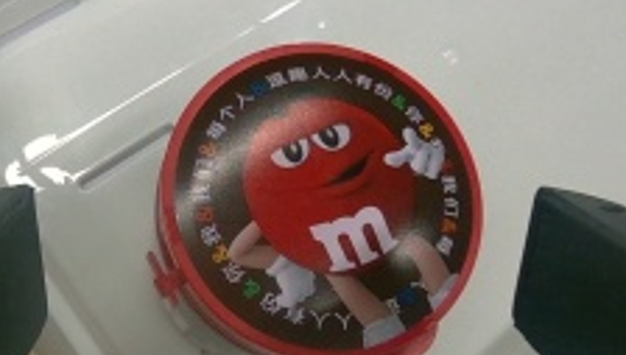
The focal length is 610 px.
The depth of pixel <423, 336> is 4.6 inches.
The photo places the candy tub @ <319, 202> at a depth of 4.5 inches.
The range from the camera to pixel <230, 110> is 4.7 inches.
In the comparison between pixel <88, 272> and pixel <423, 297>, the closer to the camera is pixel <423, 297>.
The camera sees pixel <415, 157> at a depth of 4.9 inches.
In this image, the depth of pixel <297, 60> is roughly 4.9 inches.
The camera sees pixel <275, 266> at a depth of 4.3 inches.
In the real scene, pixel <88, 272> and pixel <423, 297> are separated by 4.2 inches, point to point.
